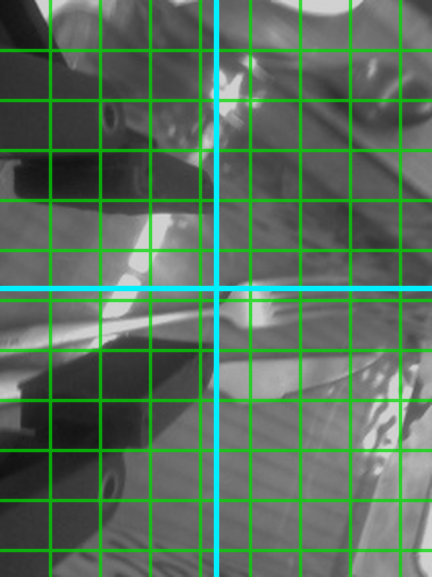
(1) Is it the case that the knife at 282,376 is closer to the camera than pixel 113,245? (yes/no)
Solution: no
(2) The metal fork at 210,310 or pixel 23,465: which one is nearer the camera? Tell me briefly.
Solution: It looks like pixel 23,465 is nearer.
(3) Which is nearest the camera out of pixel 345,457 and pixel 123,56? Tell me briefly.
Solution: Pixel 123,56 sits closer.
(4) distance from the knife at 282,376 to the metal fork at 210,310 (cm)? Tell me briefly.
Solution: I'd say 5.1 cm.
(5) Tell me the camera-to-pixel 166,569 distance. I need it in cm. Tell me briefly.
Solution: Approximately 19.0 cm.
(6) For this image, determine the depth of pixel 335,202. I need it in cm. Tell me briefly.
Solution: Somewhere near 20.7 cm.
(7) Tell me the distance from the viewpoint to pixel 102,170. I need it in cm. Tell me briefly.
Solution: The depth is 7.1 cm.
